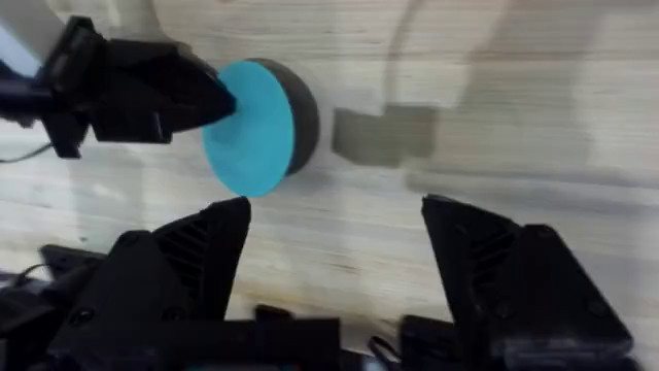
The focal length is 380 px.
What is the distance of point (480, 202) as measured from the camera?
1.007ft

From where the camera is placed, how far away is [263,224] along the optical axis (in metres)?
0.388

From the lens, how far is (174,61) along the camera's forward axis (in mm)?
318

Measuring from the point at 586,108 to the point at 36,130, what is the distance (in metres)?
0.551

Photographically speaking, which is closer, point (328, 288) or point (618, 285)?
point (618, 285)

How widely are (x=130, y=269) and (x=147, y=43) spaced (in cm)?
25.1

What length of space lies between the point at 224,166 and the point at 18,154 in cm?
31.6

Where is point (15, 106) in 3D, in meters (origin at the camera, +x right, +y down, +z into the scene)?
(-0.213, -0.049, 0.252)

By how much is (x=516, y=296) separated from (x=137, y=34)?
371mm

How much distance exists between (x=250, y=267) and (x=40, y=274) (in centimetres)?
37.2

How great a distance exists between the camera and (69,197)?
0.469m

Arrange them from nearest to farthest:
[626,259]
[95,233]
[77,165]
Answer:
[626,259]
[77,165]
[95,233]

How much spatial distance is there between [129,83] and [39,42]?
2.24 inches

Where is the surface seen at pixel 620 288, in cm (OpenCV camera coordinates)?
(22.6, 8.5, 29.6)

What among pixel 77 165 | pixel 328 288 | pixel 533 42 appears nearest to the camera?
pixel 533 42

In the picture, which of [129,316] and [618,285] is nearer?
[129,316]

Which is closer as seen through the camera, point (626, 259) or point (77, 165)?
point (626, 259)

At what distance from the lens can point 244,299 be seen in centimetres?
44.2

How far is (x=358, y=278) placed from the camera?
0.377 m

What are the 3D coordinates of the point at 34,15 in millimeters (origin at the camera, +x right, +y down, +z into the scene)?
(-204, -112, 256)

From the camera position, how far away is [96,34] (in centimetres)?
29.7

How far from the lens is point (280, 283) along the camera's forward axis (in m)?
0.413

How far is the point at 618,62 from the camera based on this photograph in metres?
0.244
